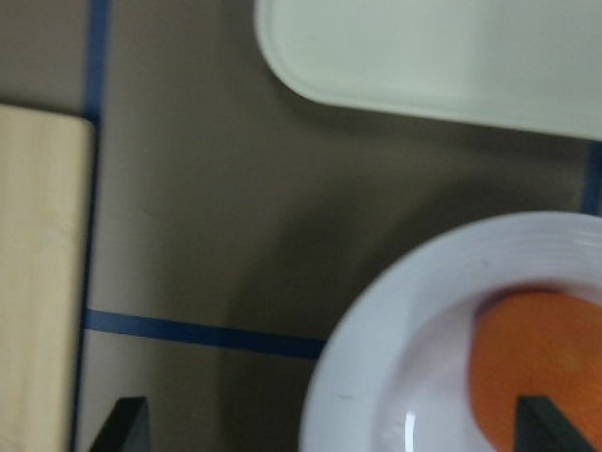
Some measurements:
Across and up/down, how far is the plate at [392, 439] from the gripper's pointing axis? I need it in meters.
The alignment correction needed for the plate at [392, 439] in the gripper frame is 0.042 m to the right and 0.072 m down.

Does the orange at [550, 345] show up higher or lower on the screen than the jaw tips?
In the image, the orange at [550, 345] appears higher than the jaw tips.

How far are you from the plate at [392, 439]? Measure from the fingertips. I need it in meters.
Close to 0.147 m.

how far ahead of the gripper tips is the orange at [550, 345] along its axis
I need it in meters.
Approximately 0.098 m.

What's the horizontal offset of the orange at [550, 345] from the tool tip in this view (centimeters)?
Roughly 10.5 cm to the right for the orange at [550, 345].

